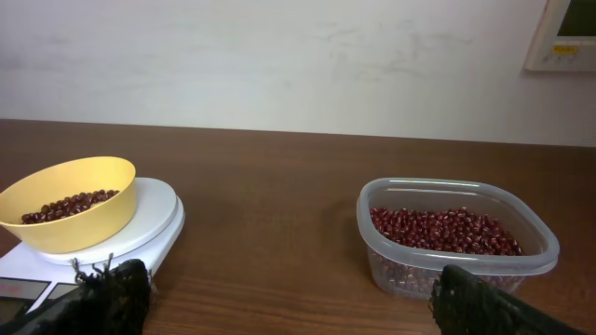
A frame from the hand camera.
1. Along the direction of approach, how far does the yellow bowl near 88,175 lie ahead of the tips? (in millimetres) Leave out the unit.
238
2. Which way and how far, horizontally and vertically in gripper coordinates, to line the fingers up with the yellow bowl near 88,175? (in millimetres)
241 left; 81 down
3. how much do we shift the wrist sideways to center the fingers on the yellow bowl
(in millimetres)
241 left
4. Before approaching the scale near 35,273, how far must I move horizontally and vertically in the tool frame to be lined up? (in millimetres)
242 left; 134 down
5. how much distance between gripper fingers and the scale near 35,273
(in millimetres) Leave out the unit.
310
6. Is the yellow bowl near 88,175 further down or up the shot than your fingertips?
up
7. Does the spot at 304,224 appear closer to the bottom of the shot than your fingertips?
no
